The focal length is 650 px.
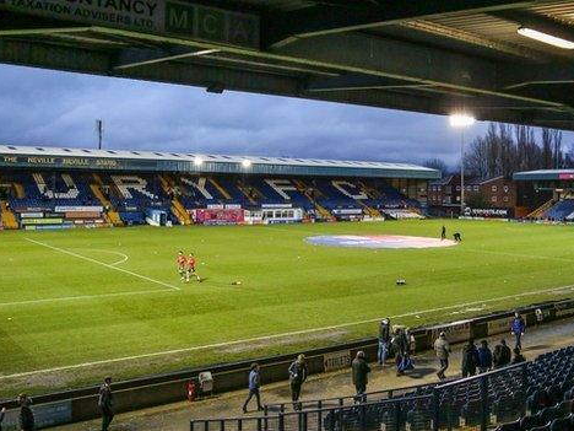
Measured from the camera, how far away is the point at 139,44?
9538mm

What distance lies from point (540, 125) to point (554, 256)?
29.3 meters

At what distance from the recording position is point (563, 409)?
9502mm

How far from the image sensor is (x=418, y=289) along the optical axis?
31130mm

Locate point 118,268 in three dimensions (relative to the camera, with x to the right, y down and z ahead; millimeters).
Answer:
(-9395, 2940, 36291)

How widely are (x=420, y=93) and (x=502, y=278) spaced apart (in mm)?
22589

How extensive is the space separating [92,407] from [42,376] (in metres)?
3.19

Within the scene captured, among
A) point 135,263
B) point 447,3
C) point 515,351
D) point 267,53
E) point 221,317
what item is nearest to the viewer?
point 447,3

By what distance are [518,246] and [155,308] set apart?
3476cm

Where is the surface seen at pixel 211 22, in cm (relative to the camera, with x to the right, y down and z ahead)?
(-94, -240, 810)

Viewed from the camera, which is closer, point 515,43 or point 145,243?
point 515,43

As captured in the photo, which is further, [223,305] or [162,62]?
[223,305]

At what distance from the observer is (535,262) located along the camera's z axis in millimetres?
41762

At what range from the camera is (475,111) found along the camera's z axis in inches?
640

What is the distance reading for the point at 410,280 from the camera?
33.6 metres

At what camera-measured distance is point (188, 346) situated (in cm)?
2082

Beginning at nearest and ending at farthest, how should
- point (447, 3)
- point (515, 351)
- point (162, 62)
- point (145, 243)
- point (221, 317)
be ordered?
point (447, 3) → point (162, 62) → point (515, 351) → point (221, 317) → point (145, 243)

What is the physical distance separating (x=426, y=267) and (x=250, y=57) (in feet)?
97.5

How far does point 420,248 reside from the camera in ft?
159

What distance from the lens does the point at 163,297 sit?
2835 cm

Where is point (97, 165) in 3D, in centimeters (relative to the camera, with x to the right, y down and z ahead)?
(-2040, -541, 7017)

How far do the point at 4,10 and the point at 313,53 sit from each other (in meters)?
4.10
